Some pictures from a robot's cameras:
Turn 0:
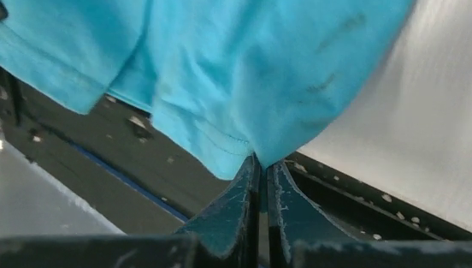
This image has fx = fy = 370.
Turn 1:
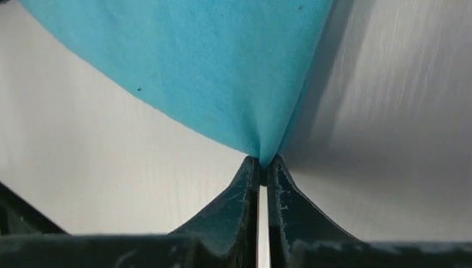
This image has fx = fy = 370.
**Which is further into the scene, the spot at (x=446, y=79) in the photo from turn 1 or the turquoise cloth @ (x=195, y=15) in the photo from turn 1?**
the turquoise cloth @ (x=195, y=15) in the photo from turn 1

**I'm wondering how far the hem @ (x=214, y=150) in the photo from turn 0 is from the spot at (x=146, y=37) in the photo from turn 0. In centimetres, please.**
7.6 centimetres

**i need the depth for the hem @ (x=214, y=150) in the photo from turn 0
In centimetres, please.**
18.0 centimetres

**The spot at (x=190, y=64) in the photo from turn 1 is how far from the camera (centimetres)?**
15.7 centimetres

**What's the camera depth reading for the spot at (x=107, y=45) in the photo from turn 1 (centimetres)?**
19.2 centimetres

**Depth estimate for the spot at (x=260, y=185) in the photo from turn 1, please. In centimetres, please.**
12.3 centimetres

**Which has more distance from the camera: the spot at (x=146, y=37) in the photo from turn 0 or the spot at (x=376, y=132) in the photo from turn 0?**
the spot at (x=146, y=37) in the photo from turn 0

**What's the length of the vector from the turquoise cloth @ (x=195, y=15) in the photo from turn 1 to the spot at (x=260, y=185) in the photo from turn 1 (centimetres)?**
7.2 centimetres

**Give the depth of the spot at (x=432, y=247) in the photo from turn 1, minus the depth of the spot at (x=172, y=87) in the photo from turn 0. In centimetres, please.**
-16.1 centimetres

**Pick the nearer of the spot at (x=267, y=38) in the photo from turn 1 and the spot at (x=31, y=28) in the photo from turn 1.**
the spot at (x=267, y=38) in the photo from turn 1

